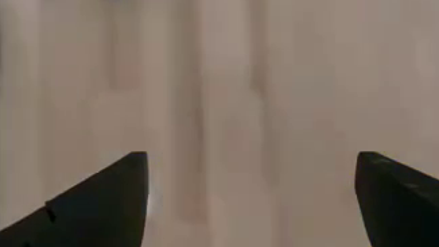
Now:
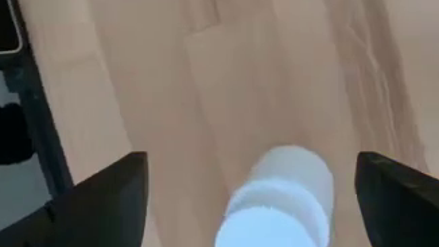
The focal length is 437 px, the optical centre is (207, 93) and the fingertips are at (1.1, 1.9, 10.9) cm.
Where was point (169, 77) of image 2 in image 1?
[76, 117]
